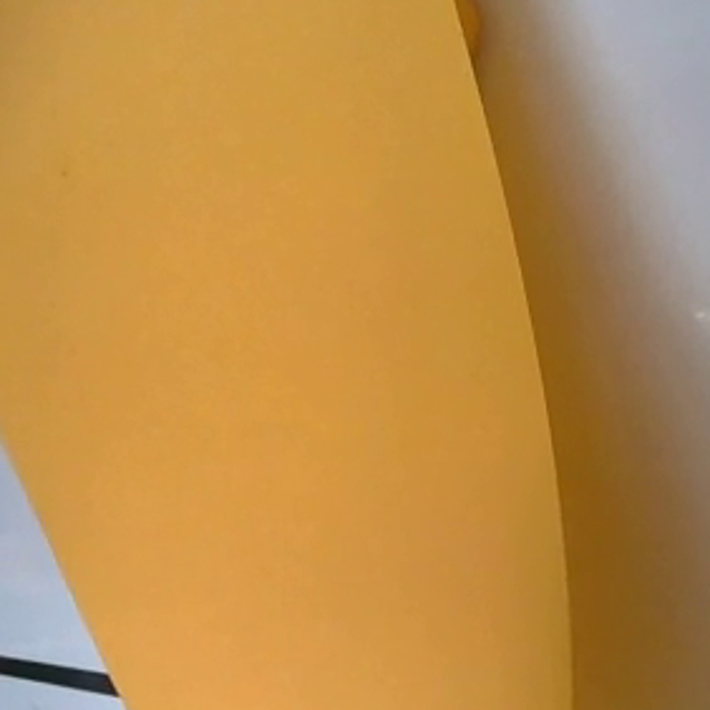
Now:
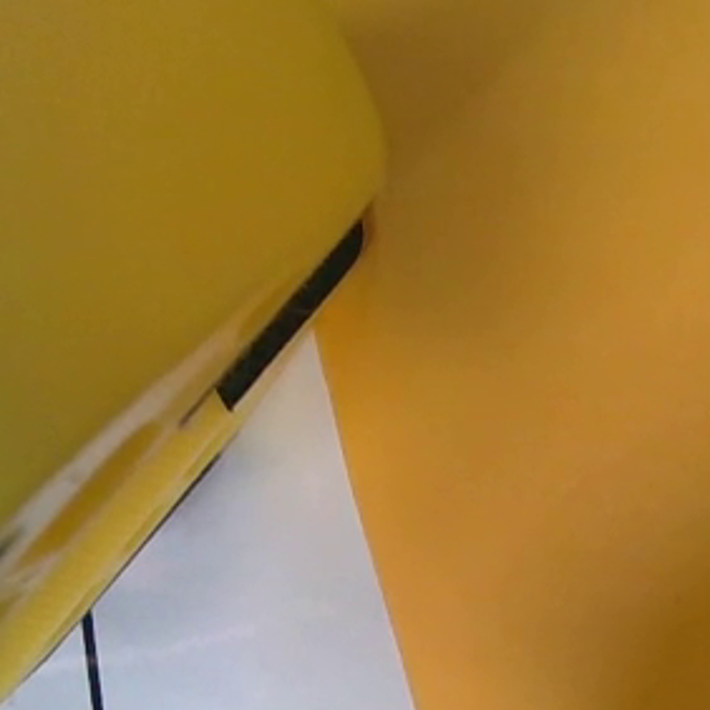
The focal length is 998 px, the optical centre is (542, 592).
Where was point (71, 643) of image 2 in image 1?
out of view
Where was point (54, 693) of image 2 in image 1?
out of view
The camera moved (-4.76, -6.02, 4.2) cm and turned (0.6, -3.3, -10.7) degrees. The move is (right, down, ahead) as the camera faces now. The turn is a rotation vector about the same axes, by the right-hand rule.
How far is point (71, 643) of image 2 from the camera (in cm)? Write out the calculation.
Match in image 1: out of view, so can't triangulate
Estimated depth: about 15.9 cm
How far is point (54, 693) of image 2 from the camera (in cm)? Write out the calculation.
Match in image 1: out of view, so can't triangulate
Estimated depth: about 16.9 cm
